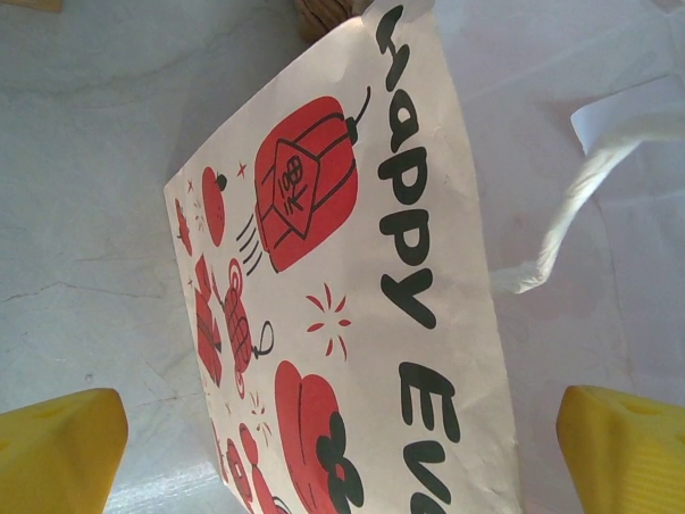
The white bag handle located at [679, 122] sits 14.8 centimetres from the gripper's fingertips.
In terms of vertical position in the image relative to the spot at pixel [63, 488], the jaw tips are further up.
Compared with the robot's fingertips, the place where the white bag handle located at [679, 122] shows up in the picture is higher.
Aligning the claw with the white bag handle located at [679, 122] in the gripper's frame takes 11.5 centimetres to the right and 4.4 centimetres up.
